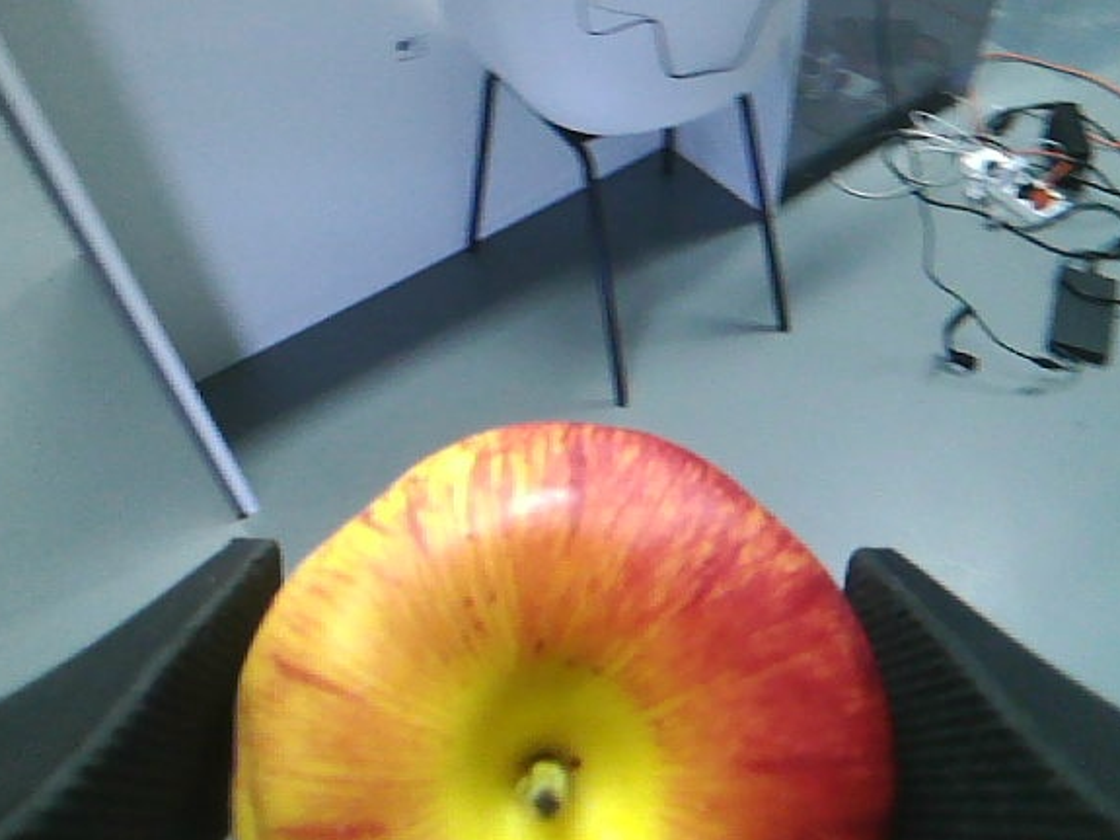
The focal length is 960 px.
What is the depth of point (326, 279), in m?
1.777
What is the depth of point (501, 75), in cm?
143.4
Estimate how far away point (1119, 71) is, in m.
2.255
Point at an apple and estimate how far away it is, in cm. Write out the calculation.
Location: (563, 657)
Edge pixels: (254, 647), (867, 647)
Span in pixels = 867 - 254 = 613 px
Actual span ≈ 6.4 cm
Distance from the camera = focal length × actual span / span in pixels = 960 × 6.4 / 613 = 10.0 cm
